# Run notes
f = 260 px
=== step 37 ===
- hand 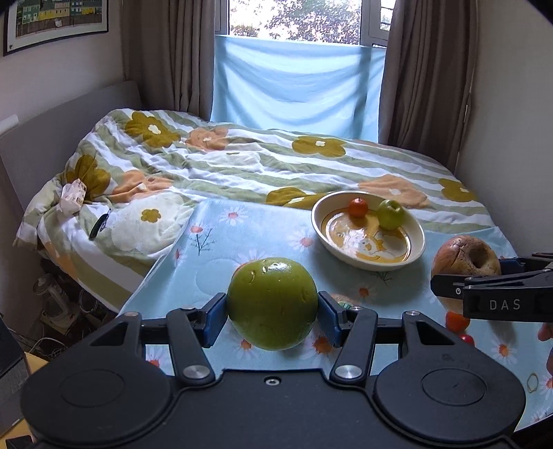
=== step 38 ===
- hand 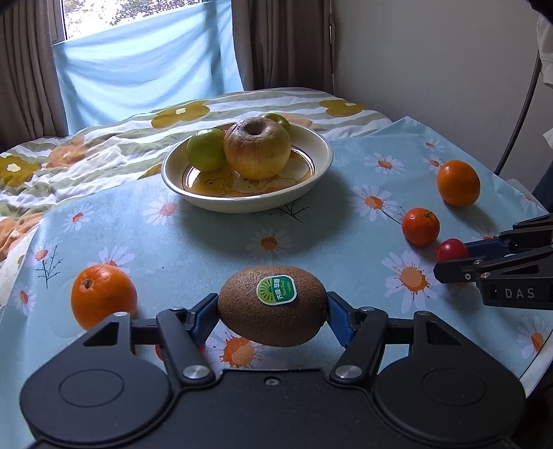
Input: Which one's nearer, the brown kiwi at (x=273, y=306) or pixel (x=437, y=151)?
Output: the brown kiwi at (x=273, y=306)
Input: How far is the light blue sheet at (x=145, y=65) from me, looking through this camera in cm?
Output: 108.7 cm
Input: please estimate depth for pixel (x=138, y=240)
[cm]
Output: 23.7 cm
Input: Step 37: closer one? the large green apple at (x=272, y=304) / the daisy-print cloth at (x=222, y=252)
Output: the large green apple
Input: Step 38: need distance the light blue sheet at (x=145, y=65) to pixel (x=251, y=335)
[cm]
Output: 158.3 cm
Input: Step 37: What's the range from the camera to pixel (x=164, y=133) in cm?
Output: 117.1 cm
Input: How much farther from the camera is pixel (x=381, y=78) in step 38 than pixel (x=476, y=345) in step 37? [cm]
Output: 69.3 cm
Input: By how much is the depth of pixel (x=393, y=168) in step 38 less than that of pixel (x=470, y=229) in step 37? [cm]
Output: 37.8 cm
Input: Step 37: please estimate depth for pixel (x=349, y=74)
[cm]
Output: 130.4 cm
